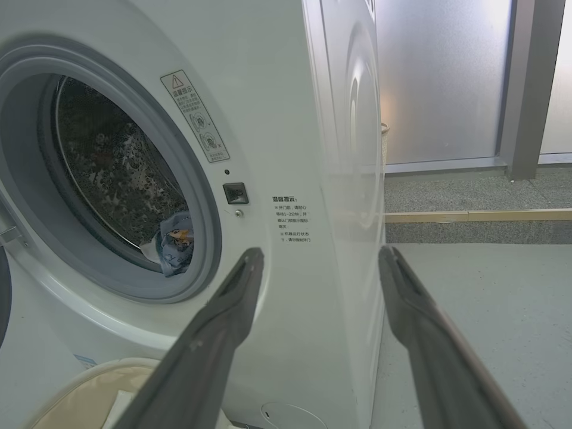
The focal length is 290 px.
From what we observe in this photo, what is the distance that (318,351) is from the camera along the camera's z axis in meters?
0.354

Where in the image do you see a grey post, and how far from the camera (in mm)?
(528, 89), 807 mm

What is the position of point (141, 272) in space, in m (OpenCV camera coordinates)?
(-0.236, 0.095, 0.508)

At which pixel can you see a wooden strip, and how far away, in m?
(537, 214), 0.769 m

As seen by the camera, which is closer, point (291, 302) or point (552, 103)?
point (291, 302)

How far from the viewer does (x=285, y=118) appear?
0.232 metres

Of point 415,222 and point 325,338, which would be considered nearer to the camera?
point 325,338

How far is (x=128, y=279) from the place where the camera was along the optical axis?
492 millimetres

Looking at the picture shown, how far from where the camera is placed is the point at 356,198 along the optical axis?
35.8 cm

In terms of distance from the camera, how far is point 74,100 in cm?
47.5

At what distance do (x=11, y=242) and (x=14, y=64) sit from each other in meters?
0.298

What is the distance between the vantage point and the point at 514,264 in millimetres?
765

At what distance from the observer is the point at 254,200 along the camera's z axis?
30.1cm

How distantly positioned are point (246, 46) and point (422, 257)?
84.7 centimetres

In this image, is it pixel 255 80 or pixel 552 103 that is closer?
pixel 255 80

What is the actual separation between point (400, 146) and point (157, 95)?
40.12 inches

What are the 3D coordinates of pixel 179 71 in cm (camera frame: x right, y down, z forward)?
(-9.1, -12.2, 26.0)

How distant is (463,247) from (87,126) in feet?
3.316

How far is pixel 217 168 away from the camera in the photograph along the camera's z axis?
0.982ft
